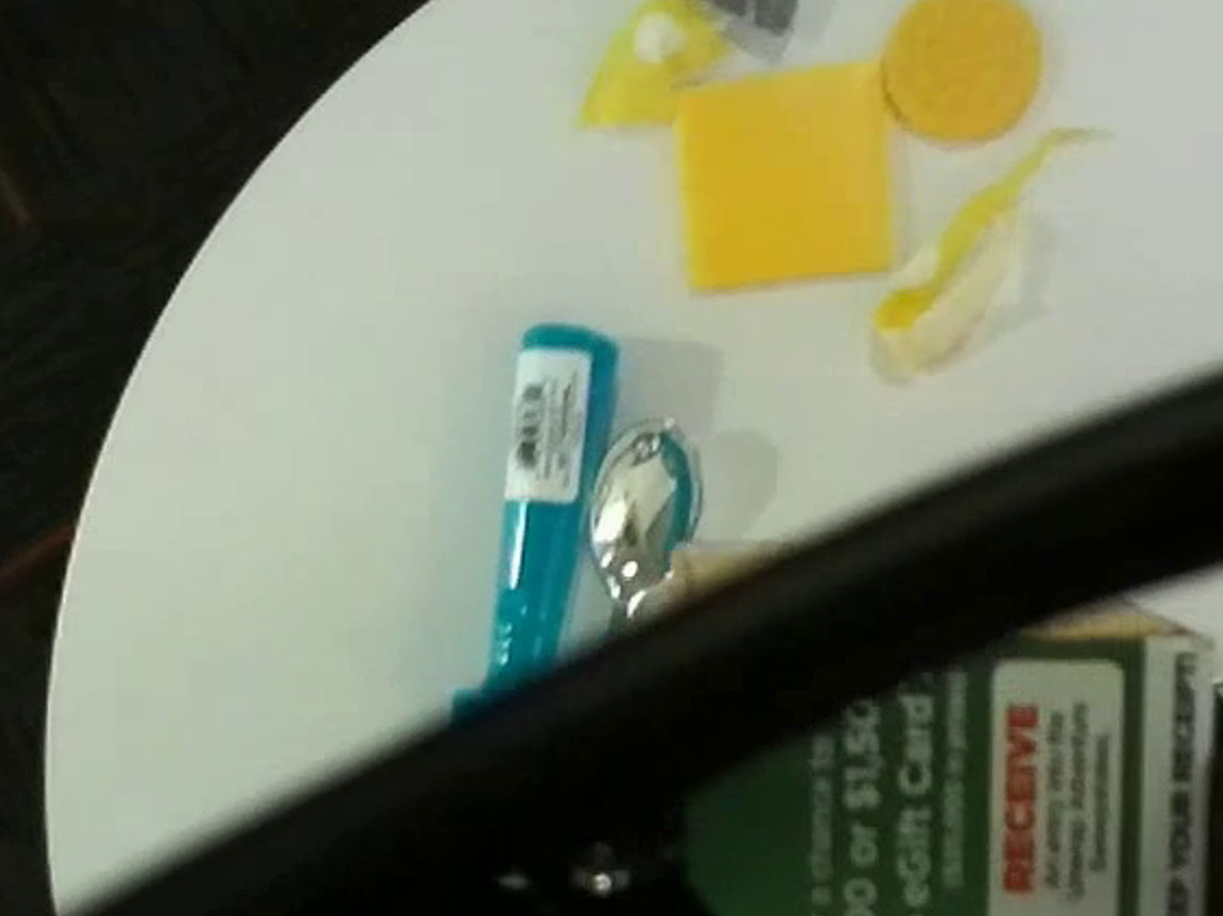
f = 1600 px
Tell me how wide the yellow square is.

6.5 cm

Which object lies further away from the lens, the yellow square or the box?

The yellow square

